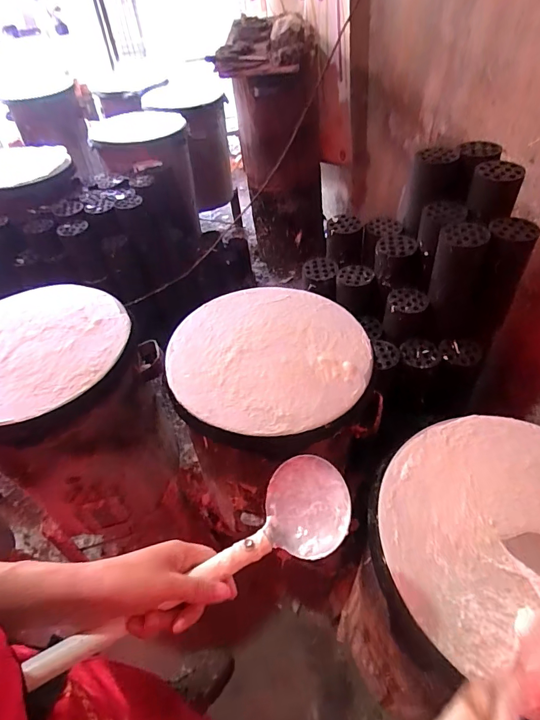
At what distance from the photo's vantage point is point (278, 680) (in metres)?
1.106

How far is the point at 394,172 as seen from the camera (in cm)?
175.7

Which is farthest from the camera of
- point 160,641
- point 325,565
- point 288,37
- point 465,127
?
point 288,37

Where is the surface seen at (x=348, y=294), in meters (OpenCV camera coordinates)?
(0.211, -0.177, 1.086)

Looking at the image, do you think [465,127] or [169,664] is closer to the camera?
[169,664]

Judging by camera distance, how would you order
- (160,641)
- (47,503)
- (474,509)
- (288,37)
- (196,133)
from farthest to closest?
(196,133) → (288,37) → (160,641) → (47,503) → (474,509)

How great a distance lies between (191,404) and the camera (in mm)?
678

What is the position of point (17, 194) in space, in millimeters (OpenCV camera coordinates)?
(-877, -578, 1407)

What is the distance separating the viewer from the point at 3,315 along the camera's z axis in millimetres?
878

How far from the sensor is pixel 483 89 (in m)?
1.160

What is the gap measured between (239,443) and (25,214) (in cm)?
126.5

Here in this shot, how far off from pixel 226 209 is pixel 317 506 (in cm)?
248.2

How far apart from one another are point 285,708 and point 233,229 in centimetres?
225.1

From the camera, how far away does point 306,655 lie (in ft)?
3.601

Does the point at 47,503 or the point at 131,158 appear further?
the point at 131,158

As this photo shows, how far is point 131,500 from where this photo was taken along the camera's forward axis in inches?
37.63

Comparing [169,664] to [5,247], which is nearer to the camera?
[169,664]

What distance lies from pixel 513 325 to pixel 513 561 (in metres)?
0.903

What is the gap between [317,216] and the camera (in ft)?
6.462

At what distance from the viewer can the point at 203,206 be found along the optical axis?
220.3 centimetres

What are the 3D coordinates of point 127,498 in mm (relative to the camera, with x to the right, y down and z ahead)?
(-332, 324, 947)

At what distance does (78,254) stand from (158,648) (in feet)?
4.010

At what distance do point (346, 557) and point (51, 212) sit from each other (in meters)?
1.406
